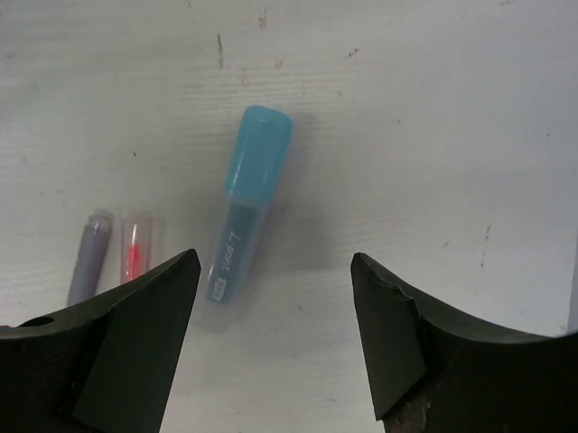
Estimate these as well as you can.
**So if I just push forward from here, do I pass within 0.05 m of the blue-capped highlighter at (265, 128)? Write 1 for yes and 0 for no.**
1

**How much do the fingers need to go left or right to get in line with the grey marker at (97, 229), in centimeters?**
I'd say 9.3 cm to the left.

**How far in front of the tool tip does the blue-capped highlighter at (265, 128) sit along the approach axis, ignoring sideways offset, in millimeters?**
53 mm.

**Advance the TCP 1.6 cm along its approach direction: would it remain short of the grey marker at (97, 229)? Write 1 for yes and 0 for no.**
1

